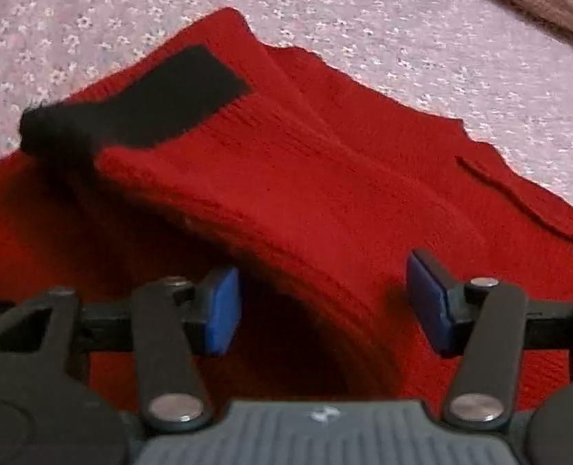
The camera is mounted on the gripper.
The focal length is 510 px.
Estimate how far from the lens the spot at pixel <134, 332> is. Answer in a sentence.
Looking through the camera, the spot at pixel <134, 332> is about 8.1 centimeters away.
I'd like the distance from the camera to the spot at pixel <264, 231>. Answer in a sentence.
The spot at pixel <264, 231> sits 13.6 centimeters from the camera.
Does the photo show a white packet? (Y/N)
N.
